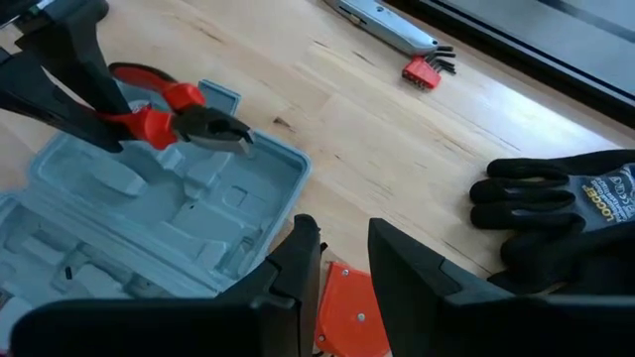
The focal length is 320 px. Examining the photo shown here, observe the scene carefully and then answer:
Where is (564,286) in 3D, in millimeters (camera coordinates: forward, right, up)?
(242, 188, -81)

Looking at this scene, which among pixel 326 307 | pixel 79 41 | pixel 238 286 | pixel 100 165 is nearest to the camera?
pixel 238 286

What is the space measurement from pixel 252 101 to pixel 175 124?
0.444 feet

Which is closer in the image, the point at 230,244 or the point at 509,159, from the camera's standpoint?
the point at 230,244

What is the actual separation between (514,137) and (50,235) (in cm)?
41.0

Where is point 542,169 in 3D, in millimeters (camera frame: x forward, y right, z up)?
(278, 197, 9)

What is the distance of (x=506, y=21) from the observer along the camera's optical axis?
34.9 centimetres

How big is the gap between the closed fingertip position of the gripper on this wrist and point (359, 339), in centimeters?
14.1

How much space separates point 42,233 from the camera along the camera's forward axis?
24.6 cm

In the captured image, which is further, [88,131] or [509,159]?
[509,159]

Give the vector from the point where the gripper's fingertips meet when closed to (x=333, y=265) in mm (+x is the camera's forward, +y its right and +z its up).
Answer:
(128, 2, -44)

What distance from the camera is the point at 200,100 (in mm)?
200

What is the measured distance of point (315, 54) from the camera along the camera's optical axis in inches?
13.42

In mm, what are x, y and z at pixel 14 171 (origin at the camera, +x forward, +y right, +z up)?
(279, -265, 8)

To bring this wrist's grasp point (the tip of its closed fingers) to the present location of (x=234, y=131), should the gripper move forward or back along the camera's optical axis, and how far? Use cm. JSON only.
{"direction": "forward", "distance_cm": 7.1}

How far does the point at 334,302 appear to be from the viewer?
0.739ft

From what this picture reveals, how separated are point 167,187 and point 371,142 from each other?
18.4 centimetres

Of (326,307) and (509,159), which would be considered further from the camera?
(509,159)

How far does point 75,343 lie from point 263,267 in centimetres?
3.9

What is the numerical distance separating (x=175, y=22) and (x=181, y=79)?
8.2 centimetres

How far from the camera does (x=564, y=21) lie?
357 mm

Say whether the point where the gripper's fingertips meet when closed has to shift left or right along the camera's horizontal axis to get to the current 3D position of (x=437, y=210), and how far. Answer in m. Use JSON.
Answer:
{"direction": "right", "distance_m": 0.093}

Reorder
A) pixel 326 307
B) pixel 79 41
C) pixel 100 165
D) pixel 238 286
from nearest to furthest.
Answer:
pixel 238 286 → pixel 79 41 → pixel 326 307 → pixel 100 165

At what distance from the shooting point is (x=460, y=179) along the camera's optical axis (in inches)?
11.34

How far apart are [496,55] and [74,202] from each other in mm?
421

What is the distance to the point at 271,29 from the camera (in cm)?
35.3

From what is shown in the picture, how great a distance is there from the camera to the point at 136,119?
192 millimetres
